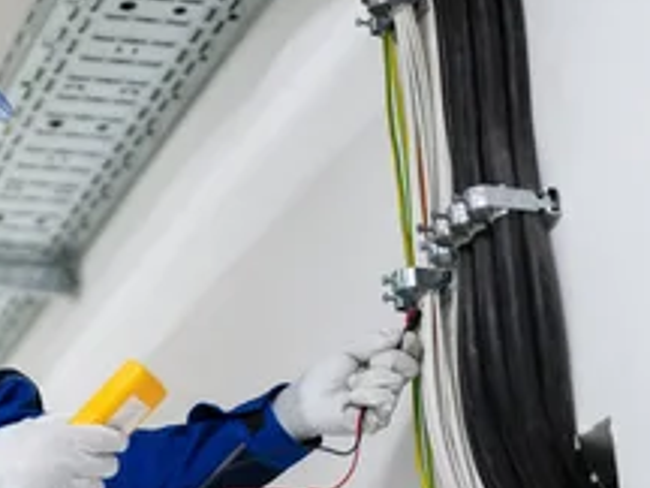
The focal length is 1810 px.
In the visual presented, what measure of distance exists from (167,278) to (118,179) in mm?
186

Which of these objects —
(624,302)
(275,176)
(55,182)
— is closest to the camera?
(624,302)

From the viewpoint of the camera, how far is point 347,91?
6.99 feet

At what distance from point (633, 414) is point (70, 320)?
1819 mm

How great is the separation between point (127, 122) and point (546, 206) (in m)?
1.11

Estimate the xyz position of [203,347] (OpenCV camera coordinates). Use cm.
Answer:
(-17, 14, 249)

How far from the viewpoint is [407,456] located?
1809 millimetres

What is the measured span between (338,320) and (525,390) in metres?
0.52

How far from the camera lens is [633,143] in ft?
4.94

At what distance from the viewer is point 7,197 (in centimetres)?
281

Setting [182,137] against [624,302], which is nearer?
[624,302]

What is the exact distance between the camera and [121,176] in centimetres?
278

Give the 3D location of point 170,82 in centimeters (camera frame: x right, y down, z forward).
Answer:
(-22, -23, 252)

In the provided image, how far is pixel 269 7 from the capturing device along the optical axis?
93.0 inches

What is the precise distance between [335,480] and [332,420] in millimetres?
341

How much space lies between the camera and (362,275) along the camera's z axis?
1999 mm

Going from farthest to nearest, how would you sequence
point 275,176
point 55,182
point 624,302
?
point 55,182, point 275,176, point 624,302

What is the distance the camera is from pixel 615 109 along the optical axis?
1.53 meters

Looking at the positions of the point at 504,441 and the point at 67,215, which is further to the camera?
the point at 67,215

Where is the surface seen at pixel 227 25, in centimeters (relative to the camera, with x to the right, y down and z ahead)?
(-13, -29, 238)

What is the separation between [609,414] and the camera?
149 centimetres

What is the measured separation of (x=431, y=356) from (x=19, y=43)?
0.96 metres
